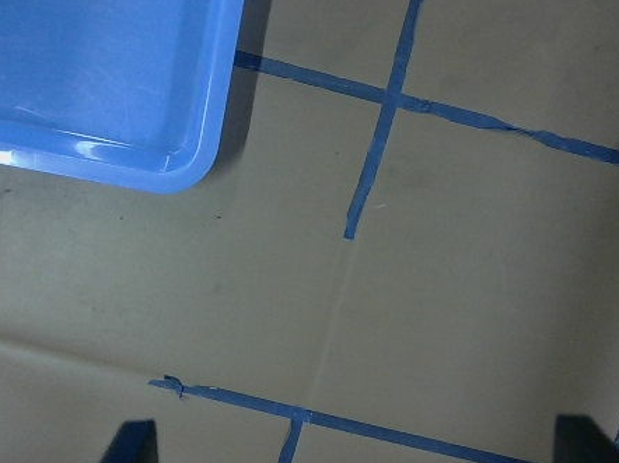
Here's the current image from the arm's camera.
In camera coordinates, the spot at (436, 368) has a depth of 480 millimeters.
The photo places the tray seen at (35, 2) at a depth of 420 millimeters.
The camera sees the spot at (518, 153) at a depth of 445 millimeters.
The direct distance between the tray seen at (35, 2) and the spot at (436, 368) works out to 375 millimeters.
As the crow flies, the spot at (518, 153) to the spot at (74, 141) is 302 millimeters.
The spot at (303, 34) sits 426 millimeters from the camera.
The camera depth at the spot at (171, 0) is 421 millimeters.
The direct distance between the spot at (171, 0) and the spot at (481, 2) works out to 204 millimeters.
